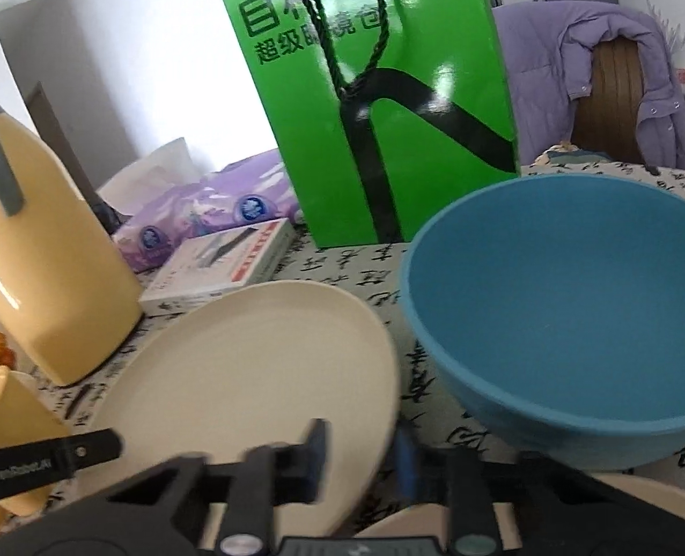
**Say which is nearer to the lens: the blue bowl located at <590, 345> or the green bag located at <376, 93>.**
The blue bowl

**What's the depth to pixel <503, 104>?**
21.6 cm

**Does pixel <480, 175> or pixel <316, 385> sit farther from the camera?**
Pixel <480, 175>

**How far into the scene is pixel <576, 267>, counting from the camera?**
17.9 cm

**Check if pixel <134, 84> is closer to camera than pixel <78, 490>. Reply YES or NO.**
NO

